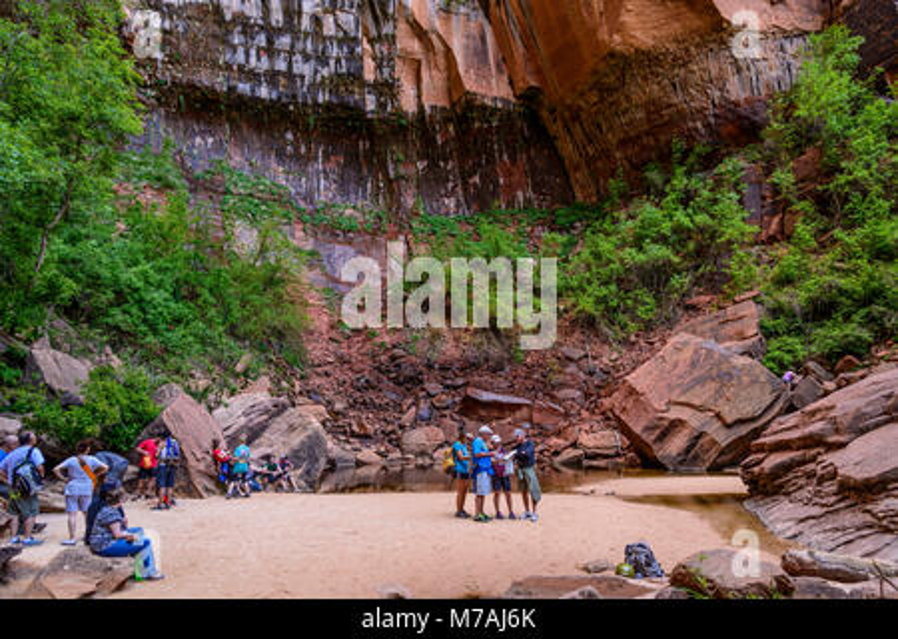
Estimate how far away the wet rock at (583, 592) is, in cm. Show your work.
Endpoints: (559, 597), (602, 597)
True span ≈ 33.9 cm
Apparent span = 602 - 559 = 43 px
Focal length ≈ 540 px
Distance from the camera = focal length × true span / apparent span = 540 × 33.9 / 43 = 425.7 cm
